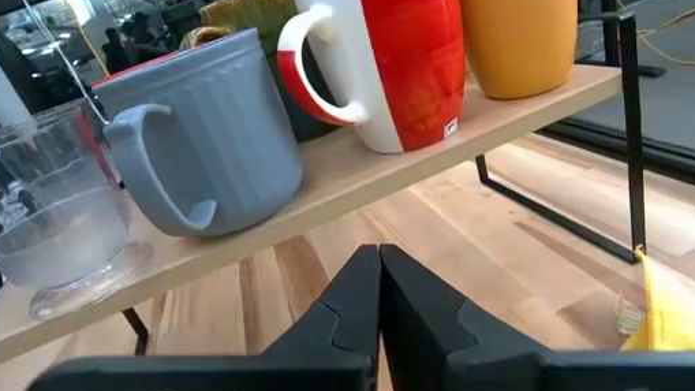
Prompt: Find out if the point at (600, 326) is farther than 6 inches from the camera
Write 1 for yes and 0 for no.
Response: 1

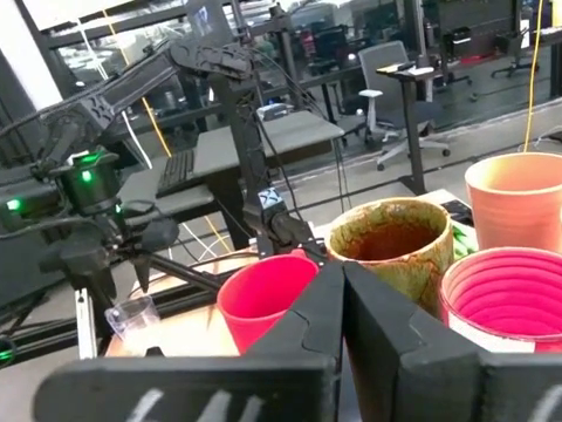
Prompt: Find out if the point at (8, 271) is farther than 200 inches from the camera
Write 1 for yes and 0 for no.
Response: 0

